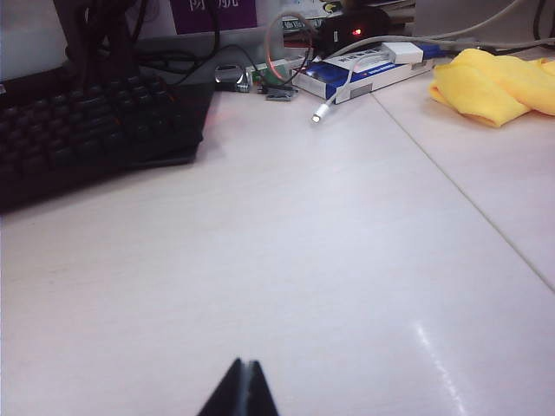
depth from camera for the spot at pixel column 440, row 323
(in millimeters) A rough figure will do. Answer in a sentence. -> From where the picture was taken, the spot at pixel column 440, row 323 is about 238 mm away.
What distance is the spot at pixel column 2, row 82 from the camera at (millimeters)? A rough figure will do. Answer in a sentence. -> The spot at pixel column 2, row 82 appears at a camera distance of 510 mm.
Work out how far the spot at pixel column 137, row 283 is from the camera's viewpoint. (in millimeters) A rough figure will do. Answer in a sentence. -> Along the camera's viewing axis, the spot at pixel column 137, row 283 is 282 mm out.
